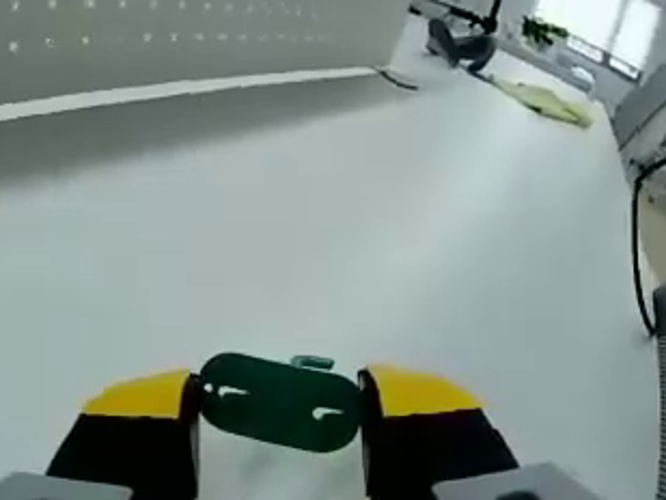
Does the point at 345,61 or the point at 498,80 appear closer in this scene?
the point at 345,61

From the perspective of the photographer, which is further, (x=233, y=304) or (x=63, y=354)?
(x=233, y=304)

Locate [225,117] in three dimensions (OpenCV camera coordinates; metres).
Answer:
(-0.082, -0.100, 0.330)

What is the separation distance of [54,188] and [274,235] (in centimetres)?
11.7

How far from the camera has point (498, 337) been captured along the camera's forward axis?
22.9 cm

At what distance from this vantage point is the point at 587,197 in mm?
482

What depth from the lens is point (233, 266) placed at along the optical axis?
207 millimetres

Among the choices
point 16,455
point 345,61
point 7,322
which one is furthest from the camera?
point 345,61

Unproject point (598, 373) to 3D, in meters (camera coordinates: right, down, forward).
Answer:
(0.156, 0.079, 0.229)

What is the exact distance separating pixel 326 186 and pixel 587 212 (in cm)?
31.4

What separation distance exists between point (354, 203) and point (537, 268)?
141mm

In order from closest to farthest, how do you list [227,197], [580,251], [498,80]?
[227,197], [580,251], [498,80]

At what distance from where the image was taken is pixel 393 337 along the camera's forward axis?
20.6 cm

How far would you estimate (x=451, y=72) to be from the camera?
0.840 metres

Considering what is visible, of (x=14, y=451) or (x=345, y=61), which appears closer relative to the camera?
(x=14, y=451)

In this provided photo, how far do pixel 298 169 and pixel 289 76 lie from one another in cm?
19.4

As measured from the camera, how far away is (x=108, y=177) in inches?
8.78

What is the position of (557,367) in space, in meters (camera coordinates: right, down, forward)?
(0.123, 0.069, 0.224)

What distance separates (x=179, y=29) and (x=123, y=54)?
0.051m

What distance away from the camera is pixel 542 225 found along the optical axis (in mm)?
365

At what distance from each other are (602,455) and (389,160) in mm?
273

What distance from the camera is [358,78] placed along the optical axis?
1.803 feet

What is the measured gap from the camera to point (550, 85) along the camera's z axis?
53.12 inches
